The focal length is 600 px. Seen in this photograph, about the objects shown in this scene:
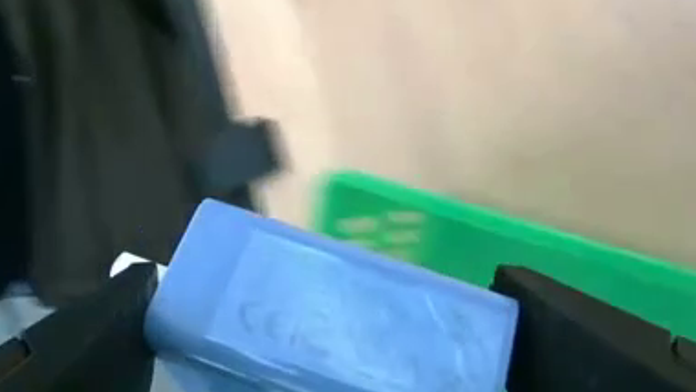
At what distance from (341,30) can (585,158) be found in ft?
0.33

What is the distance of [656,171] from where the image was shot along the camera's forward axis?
7.26 inches

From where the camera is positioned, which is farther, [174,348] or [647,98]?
[647,98]

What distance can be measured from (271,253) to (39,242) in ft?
1.59

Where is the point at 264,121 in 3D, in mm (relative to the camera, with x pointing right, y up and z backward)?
(-37, 33, -259)

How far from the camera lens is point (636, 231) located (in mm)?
190

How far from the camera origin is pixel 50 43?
45.4cm

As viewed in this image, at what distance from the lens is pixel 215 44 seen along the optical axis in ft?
0.88

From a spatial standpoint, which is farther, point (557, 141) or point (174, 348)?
point (557, 141)

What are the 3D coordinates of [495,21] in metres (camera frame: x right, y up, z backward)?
(0.047, 0.058, -0.202)

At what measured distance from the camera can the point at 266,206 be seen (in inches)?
10.43

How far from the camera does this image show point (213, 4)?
0.27m

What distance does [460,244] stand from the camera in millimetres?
210

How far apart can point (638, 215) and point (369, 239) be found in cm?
7.9

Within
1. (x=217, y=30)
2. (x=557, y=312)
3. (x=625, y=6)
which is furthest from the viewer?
(x=217, y=30)

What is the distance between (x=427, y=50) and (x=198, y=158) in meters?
0.12

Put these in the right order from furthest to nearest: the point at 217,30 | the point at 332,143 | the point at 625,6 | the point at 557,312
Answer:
the point at 217,30 > the point at 332,143 > the point at 625,6 > the point at 557,312

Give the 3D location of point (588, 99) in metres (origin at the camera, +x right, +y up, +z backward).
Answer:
(0.072, 0.029, -0.191)

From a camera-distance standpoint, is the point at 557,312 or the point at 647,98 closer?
the point at 557,312

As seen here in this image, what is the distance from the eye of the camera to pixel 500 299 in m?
0.09

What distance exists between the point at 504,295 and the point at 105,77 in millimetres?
426

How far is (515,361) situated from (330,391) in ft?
0.10

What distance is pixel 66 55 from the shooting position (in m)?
0.45
